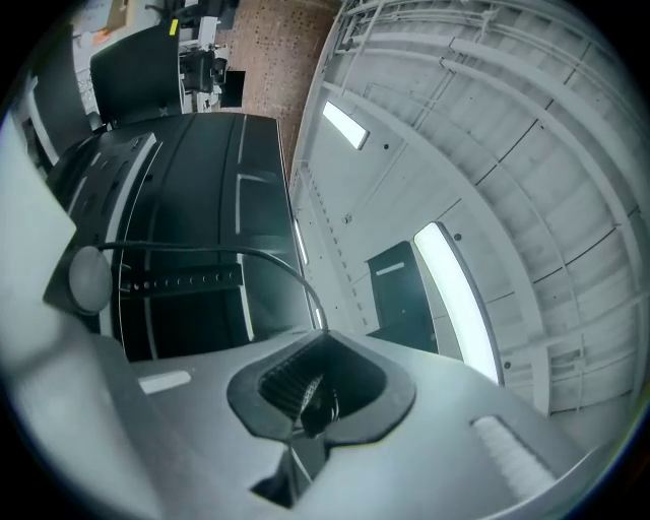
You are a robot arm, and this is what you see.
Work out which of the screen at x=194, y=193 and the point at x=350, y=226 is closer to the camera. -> The screen at x=194, y=193
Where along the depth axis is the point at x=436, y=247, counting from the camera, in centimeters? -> 70 cm
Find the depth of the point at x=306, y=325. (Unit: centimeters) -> 24 cm
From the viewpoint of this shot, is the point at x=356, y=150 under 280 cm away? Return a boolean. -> True
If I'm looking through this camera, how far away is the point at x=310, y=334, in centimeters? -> 10 cm
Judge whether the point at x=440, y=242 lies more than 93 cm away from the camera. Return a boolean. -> False
